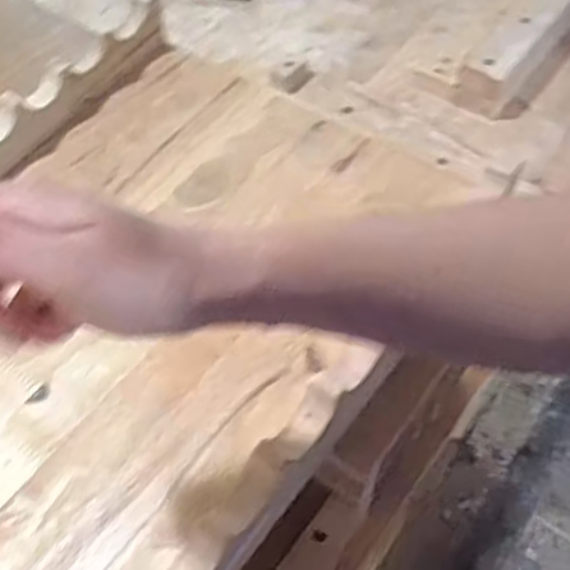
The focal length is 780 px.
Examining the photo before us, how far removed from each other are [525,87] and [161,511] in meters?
0.62

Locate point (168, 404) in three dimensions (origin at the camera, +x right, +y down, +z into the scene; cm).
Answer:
(-7.2, 7.3, 47.6)

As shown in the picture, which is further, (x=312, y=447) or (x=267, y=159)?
(x=267, y=159)

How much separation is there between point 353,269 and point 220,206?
26.6 centimetres

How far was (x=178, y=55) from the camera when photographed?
63.7cm

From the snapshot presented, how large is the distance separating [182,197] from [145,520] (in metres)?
0.23

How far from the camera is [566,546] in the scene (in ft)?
4.46

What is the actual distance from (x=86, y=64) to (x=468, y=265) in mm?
391

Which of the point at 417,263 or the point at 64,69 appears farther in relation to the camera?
the point at 64,69

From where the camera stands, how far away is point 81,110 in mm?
601

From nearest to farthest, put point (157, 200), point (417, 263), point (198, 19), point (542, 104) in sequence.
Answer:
point (417, 263)
point (157, 200)
point (542, 104)
point (198, 19)

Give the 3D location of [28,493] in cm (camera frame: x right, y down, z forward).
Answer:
(-15.1, 12.3, 45.0)

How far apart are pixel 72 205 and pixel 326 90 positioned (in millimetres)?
645

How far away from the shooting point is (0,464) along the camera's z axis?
459 millimetres

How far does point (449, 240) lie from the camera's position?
12.58 inches

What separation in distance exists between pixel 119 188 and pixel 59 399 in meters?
0.17

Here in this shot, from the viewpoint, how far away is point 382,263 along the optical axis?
31.7cm

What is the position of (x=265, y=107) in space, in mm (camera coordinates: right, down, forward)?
(-15, -135, 592)

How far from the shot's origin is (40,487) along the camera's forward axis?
0.45 m

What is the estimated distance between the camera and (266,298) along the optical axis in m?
0.30

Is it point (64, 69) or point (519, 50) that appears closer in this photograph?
point (64, 69)

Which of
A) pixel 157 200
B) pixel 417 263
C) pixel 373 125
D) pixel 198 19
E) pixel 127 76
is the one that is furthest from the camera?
pixel 198 19

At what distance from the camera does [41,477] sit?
455mm
